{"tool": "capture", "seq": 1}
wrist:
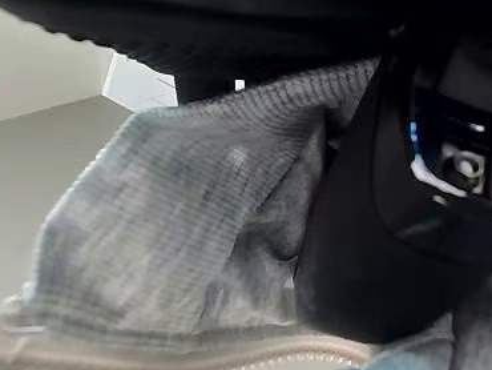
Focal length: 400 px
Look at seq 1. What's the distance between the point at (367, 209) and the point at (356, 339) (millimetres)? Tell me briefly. Around 45 mm.
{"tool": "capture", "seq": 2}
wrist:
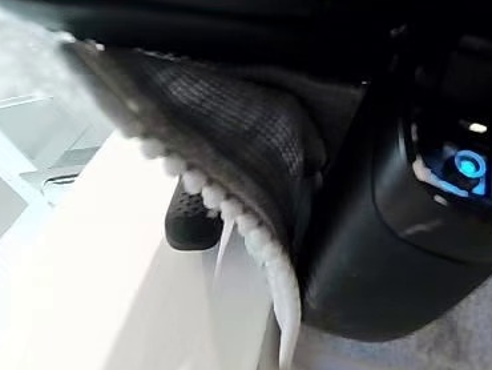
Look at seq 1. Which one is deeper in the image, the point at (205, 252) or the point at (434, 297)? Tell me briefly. The point at (205, 252), by depth.
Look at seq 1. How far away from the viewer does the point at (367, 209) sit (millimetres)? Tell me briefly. Its depth is about 77 mm.
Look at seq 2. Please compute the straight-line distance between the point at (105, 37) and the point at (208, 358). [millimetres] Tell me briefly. Around 122 mm, point to point.
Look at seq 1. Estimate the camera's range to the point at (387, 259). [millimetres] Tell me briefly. Looks like 79 mm.
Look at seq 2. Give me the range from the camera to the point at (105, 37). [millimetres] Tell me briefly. Maybe 65 mm.
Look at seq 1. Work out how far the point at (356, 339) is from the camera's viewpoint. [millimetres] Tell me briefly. I'd say 105 mm.
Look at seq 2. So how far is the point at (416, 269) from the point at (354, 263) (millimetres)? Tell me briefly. 11 mm or so.
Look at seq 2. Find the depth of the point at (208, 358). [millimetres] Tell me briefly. The point at (208, 358) sits about 153 mm away.
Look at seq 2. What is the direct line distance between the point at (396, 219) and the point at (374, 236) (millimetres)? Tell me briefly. Approximately 7 mm.
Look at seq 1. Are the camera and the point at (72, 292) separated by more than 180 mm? No.
